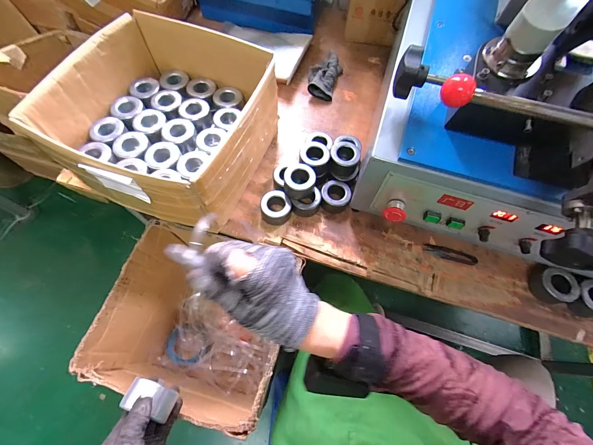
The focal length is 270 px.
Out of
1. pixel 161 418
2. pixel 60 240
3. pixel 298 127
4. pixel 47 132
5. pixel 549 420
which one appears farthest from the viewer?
pixel 60 240

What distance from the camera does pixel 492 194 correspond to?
1.334 feet

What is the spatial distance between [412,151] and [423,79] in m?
0.10

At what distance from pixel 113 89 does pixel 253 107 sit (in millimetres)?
326

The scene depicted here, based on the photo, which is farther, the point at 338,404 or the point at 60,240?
the point at 60,240

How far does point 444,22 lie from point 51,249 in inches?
61.52

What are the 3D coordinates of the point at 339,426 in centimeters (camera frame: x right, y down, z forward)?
(7.3, 34.6, 45.7)

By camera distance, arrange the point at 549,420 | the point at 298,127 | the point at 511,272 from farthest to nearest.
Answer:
the point at 298,127, the point at 511,272, the point at 549,420

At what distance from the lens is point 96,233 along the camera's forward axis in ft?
4.00

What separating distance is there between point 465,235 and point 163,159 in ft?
1.91

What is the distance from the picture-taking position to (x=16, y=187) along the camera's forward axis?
123.9 cm

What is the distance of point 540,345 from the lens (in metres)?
0.99

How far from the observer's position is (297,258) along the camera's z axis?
0.51 metres

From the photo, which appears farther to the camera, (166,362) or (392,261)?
(166,362)

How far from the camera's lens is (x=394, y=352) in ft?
0.83

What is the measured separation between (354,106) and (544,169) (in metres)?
0.44

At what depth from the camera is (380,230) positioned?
0.55 metres

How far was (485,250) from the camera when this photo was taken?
0.53 meters

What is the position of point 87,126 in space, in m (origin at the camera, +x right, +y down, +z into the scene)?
(-0.404, -0.187, 0.521)

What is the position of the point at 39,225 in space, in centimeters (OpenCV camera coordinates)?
(-114.3, 1.5, 119.8)

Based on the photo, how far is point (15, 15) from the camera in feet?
2.73

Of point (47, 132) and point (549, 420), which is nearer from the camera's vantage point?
point (549, 420)

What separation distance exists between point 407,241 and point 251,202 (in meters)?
0.33
